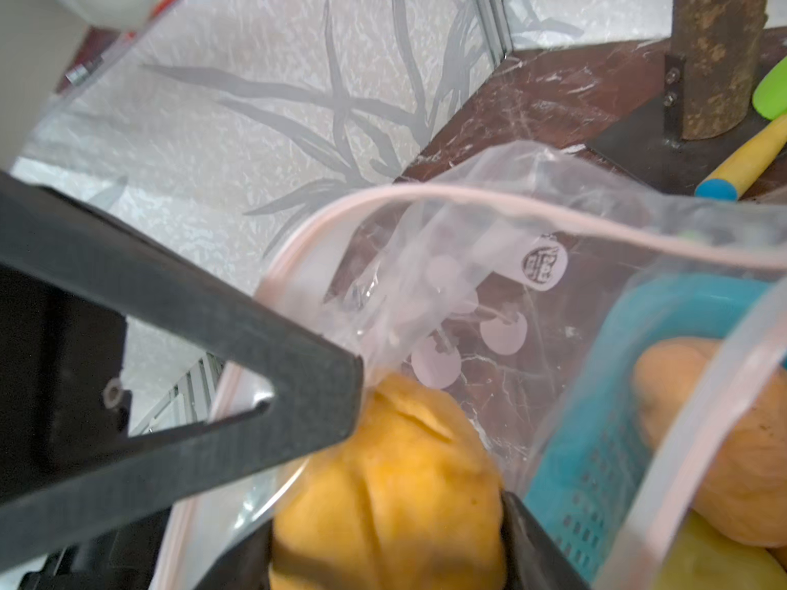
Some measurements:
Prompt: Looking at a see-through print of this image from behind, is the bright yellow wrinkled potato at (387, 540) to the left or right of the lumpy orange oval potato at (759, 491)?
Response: right

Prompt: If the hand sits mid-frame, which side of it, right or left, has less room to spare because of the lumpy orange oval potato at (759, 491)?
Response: right

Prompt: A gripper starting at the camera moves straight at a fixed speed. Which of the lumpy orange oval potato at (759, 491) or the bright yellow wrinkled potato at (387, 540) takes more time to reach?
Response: the lumpy orange oval potato

